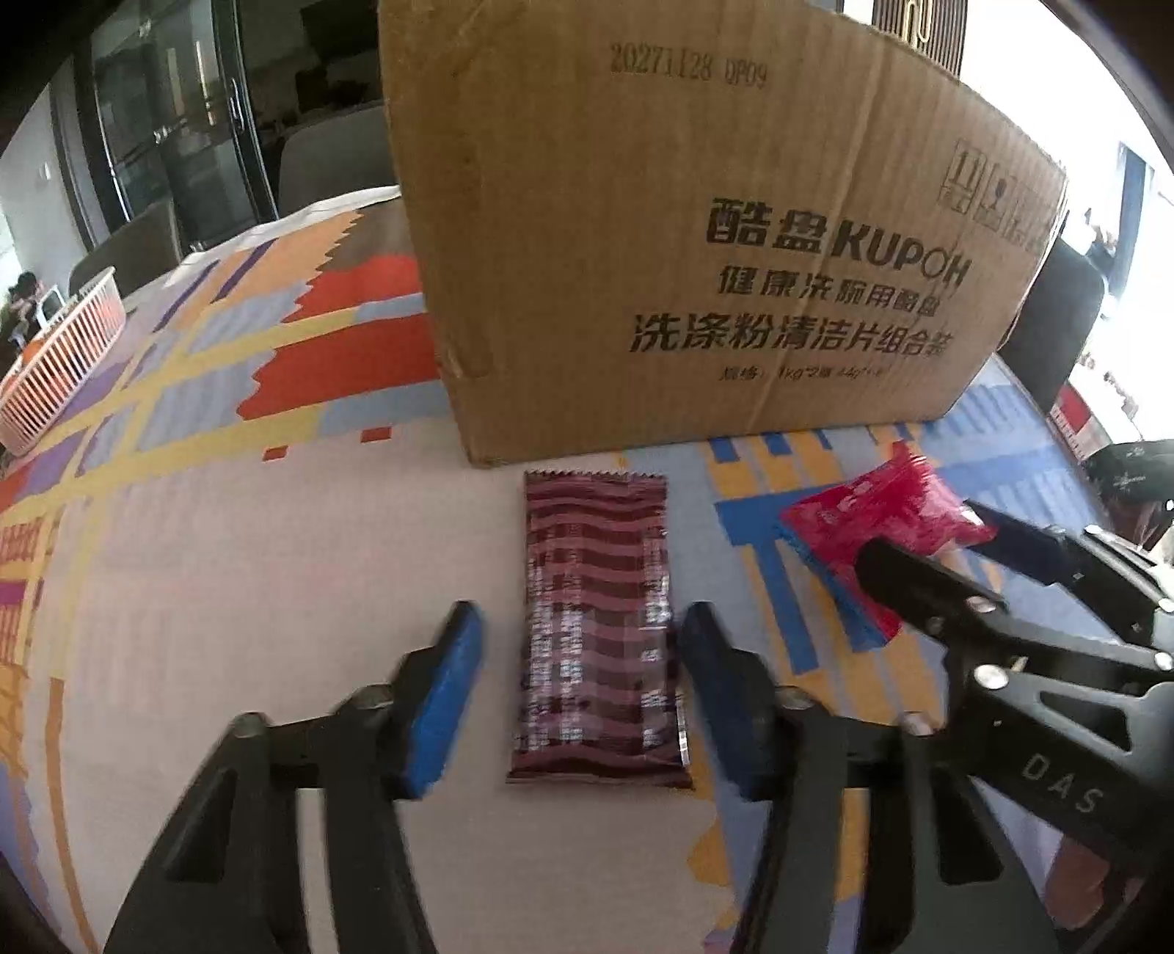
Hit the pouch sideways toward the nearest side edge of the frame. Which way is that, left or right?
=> Right.
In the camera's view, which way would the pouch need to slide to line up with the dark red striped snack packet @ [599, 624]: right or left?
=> Left.
